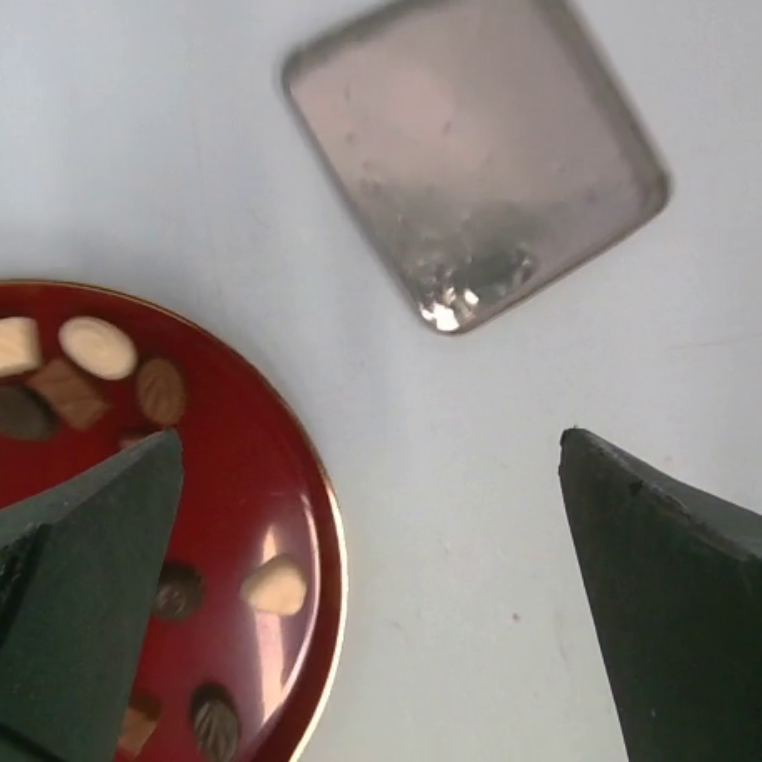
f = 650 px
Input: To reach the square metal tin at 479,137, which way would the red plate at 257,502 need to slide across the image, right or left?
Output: right
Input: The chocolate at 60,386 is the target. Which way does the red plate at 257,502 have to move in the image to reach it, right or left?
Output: left
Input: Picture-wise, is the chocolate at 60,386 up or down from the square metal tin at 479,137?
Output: down
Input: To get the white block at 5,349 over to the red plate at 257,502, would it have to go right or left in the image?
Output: right
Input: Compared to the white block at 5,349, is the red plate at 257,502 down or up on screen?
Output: down
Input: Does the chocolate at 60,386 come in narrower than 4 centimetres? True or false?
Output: true
